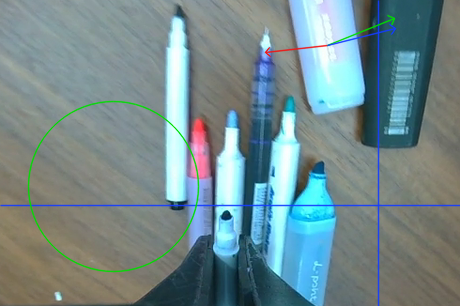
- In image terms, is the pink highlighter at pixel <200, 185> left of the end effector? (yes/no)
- Yes
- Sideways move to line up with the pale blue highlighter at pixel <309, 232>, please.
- 1.4 in to the right
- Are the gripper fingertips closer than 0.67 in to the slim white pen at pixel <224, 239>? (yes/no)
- No
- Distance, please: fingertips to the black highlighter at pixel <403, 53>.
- Roughly 4.0 in
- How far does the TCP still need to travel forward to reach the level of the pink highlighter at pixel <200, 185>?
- Roughly 1.2 in
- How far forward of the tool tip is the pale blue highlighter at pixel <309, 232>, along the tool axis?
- Roughly 0.5 in
